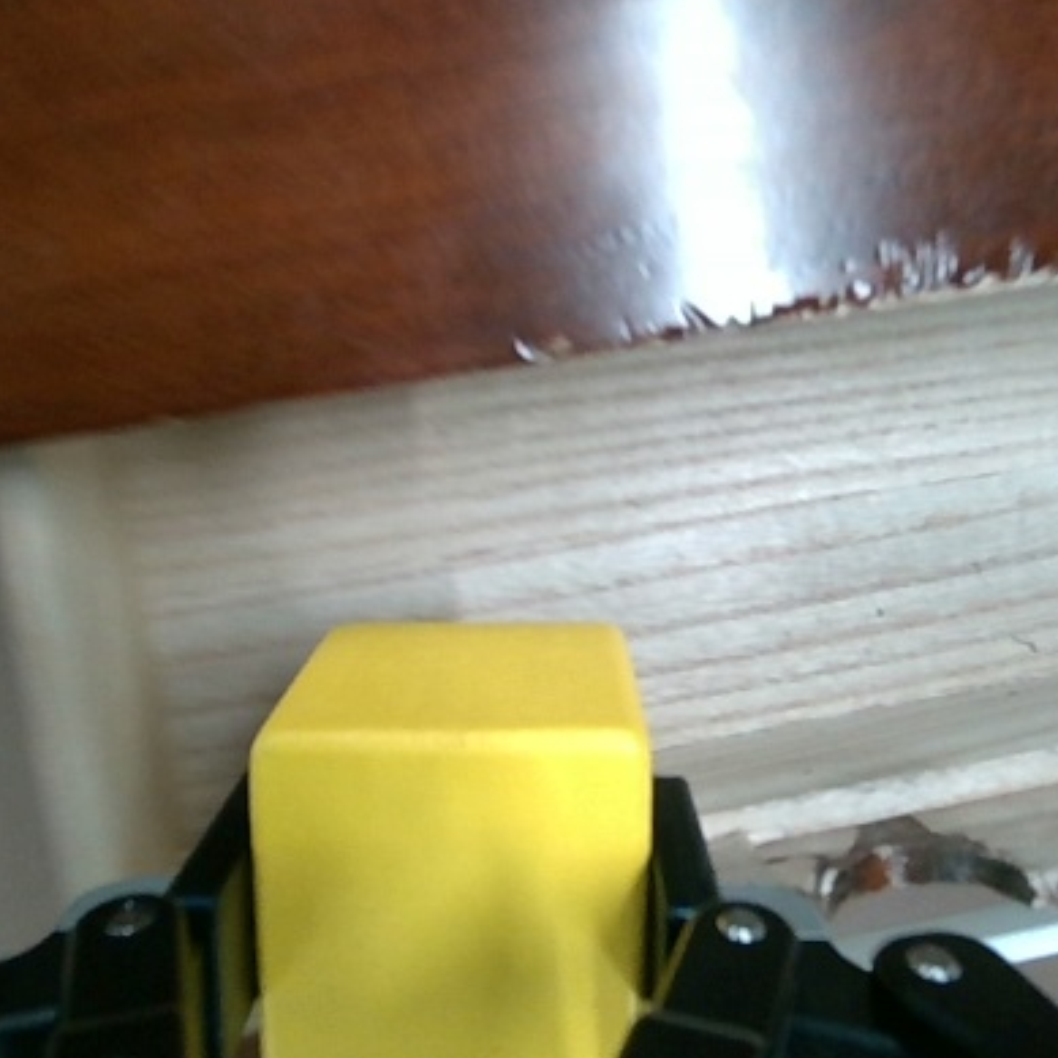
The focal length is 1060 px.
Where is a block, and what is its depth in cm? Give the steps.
Location: (450, 844)
Edges: (254, 859), (648, 859)
Size in pixels = 648 - 254 = 394 px
Physical size ≈ 5.0 cm
Distance from the camera = focal length × physical size / size in pixels = 1060 × 5.0 / 394 = 13.5 cm
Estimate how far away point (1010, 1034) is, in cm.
9.5
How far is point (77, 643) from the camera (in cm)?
21.1
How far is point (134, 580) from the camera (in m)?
0.248
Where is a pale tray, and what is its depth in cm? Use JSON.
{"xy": [806, 529], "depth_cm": 26.5}
